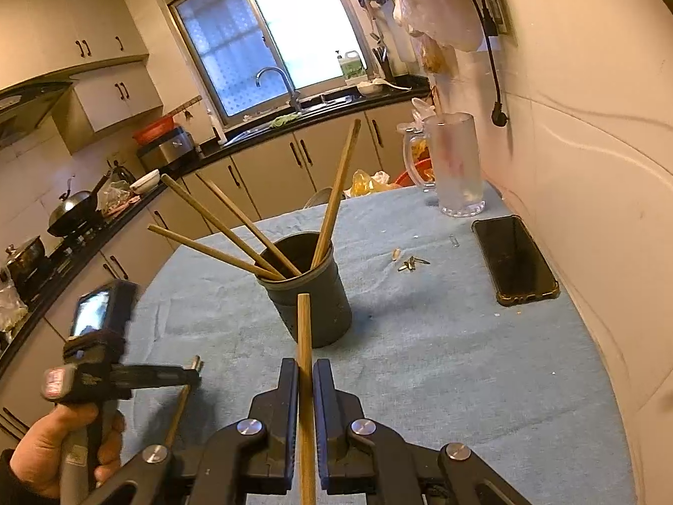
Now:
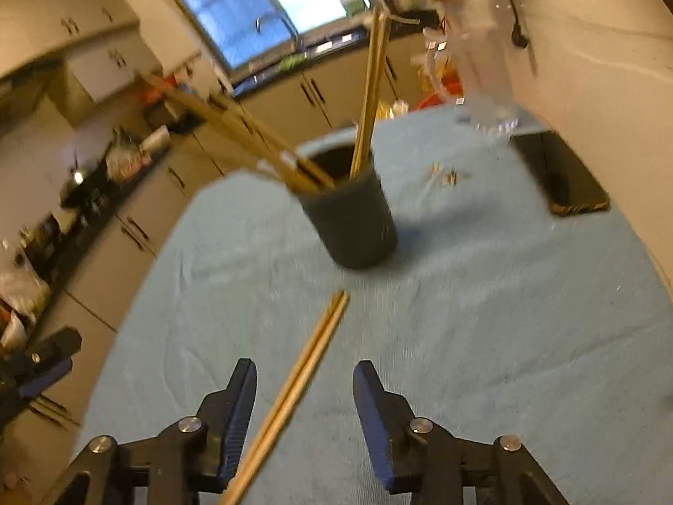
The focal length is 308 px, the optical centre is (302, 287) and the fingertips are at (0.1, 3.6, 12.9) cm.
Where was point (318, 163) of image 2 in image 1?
[283, 251]
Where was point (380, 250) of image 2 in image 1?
[332, 332]
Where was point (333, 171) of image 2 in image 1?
[296, 259]
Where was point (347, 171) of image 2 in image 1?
[309, 260]
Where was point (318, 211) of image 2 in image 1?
[279, 294]
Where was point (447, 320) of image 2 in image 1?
[383, 400]
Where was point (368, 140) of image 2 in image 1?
[329, 236]
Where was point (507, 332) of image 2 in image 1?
[436, 412]
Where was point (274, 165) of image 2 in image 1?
[247, 251]
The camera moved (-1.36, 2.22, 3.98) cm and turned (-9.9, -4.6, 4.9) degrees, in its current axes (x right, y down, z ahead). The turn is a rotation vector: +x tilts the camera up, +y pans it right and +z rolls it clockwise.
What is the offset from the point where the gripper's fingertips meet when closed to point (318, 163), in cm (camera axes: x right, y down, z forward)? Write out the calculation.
In image 1: (283, 251)
Lens distortion: too large to triangulate
Depth ~ 27.8 cm
Right of the camera ~ 1.5 cm
Down from the camera ~ -11.8 cm
From the fingertips = (right, down, depth) - fingertips = (1.5, -11.8, 27.8) - (0.1, 3.6, 12.9) = (1.4, -15.4, 14.9) cm
Between the fingers? no
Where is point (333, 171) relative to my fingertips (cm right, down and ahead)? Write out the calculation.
In image 1: (296, 259)
Lens distortion: too large to triangulate
Depth ~ 27.8 cm
Right of the camera ~ 3.0 cm
Down from the camera ~ -11.0 cm
From the fingertips = (right, down, depth) - fingertips = (3.0, -11.0, 27.8) - (0.1, 3.6, 12.9) = (2.9, -14.6, 14.9) cm
Between the fingers? no
